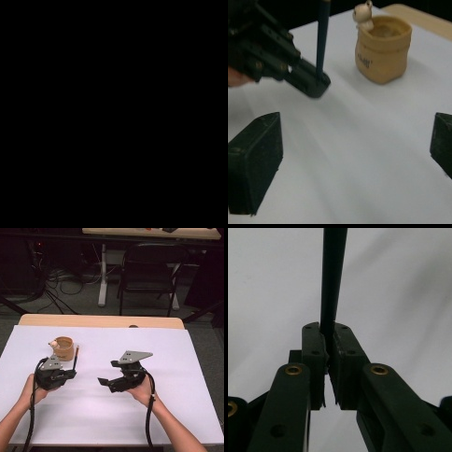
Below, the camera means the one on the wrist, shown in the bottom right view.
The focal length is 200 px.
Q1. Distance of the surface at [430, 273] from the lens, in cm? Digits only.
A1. 26.2

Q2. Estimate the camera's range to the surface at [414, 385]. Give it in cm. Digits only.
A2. 17.6

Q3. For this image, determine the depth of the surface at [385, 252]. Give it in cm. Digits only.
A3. 27.9

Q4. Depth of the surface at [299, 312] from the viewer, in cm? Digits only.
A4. 20.5

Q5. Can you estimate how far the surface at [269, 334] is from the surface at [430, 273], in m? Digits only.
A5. 0.205

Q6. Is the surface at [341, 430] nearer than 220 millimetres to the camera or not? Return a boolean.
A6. true

